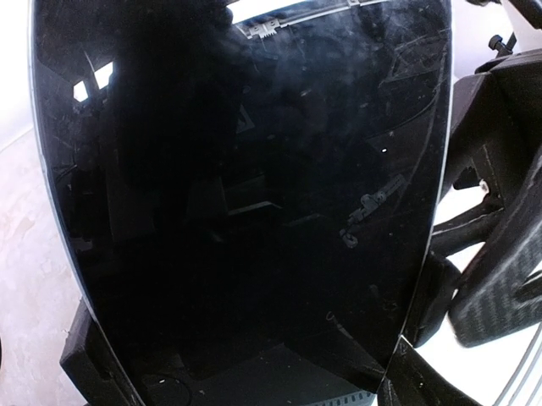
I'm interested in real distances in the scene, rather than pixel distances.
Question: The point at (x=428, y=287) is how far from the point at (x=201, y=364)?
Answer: About 6.3cm apart.

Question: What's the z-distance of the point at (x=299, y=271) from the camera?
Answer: That's 6.6cm.

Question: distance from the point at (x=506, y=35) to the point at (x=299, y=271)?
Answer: It comes to 66.7cm.

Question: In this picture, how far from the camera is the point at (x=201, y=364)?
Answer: I'd estimate 7.0cm.

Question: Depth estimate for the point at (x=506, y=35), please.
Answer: It's 39.7cm away.

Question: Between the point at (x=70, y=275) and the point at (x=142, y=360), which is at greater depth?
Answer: That's the point at (x=70, y=275).

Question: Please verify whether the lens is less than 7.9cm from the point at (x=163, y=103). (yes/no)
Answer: Yes

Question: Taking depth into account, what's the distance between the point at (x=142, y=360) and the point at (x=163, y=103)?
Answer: About 6.4cm apart.

